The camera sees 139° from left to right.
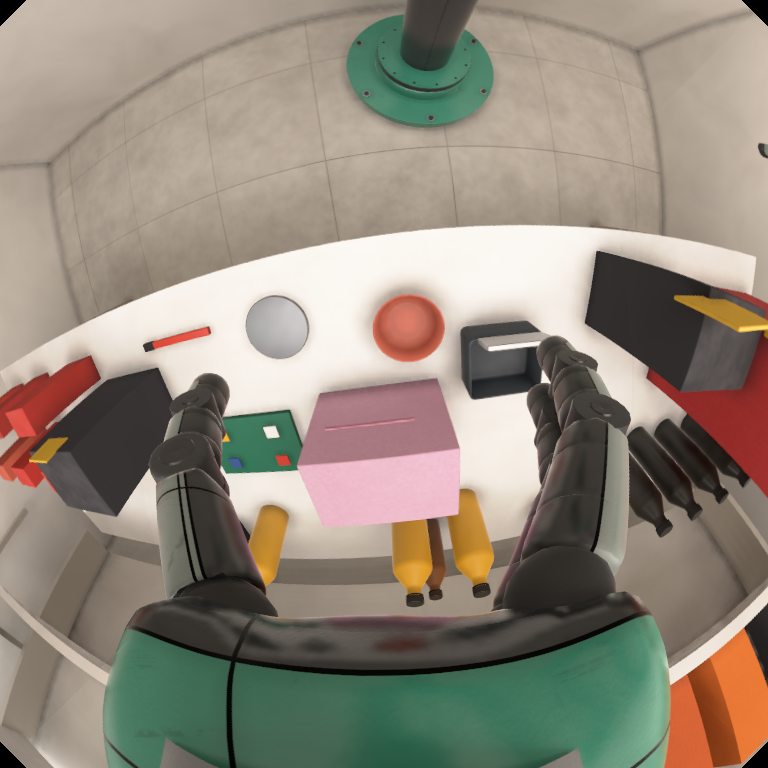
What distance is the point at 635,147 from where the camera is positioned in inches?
32.03

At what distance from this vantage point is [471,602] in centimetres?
73.0

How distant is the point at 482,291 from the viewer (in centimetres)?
44.7

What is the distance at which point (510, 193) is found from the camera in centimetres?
99.3

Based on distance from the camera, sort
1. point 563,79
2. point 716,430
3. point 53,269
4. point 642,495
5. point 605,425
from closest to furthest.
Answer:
point 605,425
point 716,430
point 642,495
point 563,79
point 53,269

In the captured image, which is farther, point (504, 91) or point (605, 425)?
point (504, 91)

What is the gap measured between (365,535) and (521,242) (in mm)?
717

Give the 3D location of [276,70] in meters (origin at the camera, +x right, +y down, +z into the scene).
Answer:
(-0.409, -1.193, 0.727)

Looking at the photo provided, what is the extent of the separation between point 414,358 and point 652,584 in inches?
40.37

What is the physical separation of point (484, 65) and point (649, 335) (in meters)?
1.175

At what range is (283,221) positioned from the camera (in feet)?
3.433

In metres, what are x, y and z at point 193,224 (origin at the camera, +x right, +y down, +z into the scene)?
(-0.782, -0.654, 1.019)

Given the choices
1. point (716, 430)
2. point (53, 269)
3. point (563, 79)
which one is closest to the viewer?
point (716, 430)

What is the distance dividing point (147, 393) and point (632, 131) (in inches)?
77.20

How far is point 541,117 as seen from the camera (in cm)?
82.0

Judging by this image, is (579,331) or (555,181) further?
(555,181)

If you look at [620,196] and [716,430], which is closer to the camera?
[716,430]

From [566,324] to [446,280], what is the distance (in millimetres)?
226

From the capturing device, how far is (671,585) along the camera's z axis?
0.541 m

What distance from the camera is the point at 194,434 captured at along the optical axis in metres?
0.083

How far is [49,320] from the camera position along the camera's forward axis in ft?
3.087

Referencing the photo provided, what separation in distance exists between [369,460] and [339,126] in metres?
1.152

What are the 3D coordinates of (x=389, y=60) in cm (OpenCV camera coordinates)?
(1.8, -106.0, 64.7)
